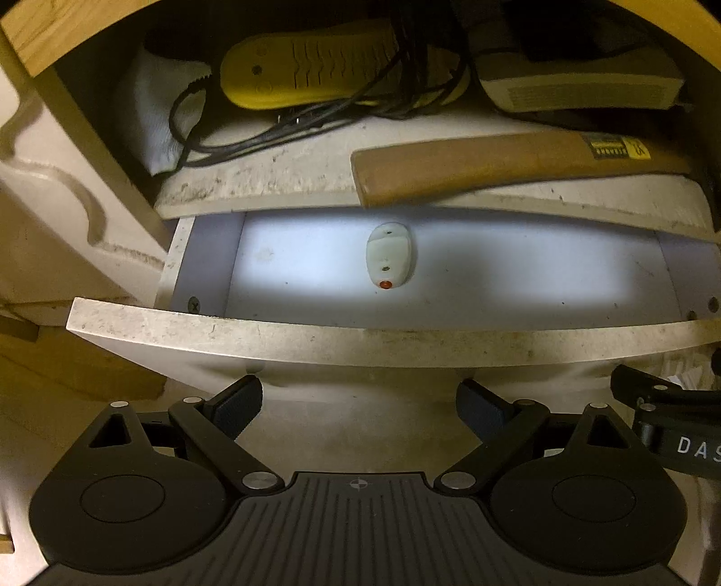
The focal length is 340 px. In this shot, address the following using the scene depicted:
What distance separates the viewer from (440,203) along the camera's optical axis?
0.199 m

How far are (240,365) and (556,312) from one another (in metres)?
0.251

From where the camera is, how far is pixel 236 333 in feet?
0.396

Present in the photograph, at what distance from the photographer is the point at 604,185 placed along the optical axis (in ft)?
0.649

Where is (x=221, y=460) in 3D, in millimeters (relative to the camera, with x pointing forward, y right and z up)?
(66, -31, -36)

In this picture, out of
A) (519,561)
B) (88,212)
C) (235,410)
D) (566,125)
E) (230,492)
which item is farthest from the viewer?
(566,125)

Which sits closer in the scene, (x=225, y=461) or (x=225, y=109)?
(x=225, y=461)

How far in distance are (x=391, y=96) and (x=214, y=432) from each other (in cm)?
21.6

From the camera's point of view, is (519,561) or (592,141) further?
(592,141)

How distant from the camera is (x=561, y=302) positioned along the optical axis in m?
0.256

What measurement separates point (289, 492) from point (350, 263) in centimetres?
23.4

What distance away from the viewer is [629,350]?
11.6 centimetres

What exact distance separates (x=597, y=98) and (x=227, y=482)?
0.289 m

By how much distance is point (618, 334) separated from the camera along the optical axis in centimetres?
12.0

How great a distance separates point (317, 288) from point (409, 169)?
5.12 inches

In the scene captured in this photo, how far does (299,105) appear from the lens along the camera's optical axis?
0.189 meters

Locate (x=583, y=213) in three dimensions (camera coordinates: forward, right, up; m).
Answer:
(0.192, 0.157, 0.064)

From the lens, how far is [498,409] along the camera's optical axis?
9.9cm

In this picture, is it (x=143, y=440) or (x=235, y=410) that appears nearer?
(x=143, y=440)

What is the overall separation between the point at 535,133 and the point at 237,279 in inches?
10.44

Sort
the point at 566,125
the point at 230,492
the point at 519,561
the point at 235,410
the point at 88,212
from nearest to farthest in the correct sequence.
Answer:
the point at 519,561 → the point at 230,492 → the point at 235,410 → the point at 88,212 → the point at 566,125

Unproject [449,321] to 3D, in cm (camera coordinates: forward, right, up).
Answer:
(26.0, 7.1, -1.4)

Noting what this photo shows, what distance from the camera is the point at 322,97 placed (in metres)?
0.185
